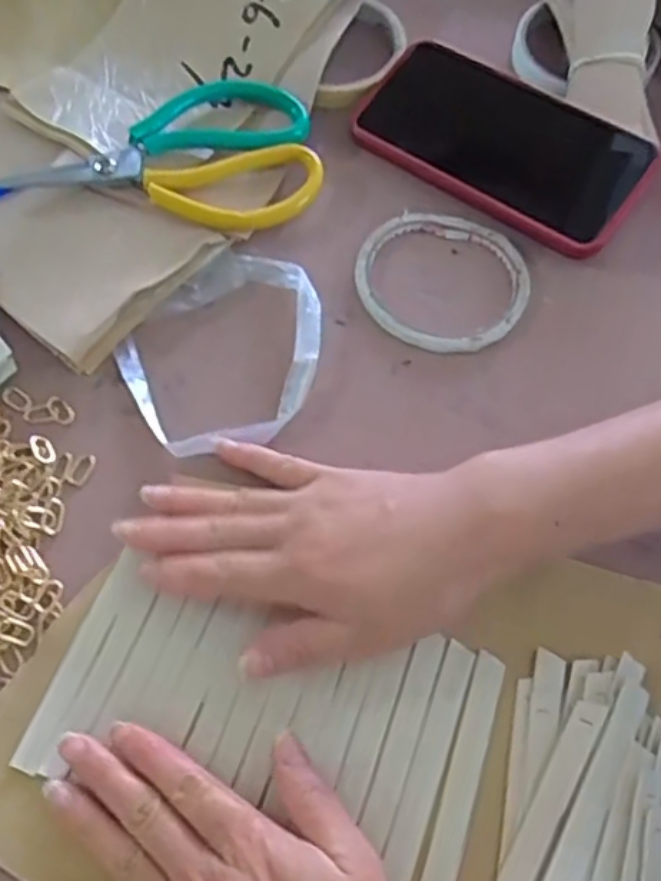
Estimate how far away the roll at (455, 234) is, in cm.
45.3
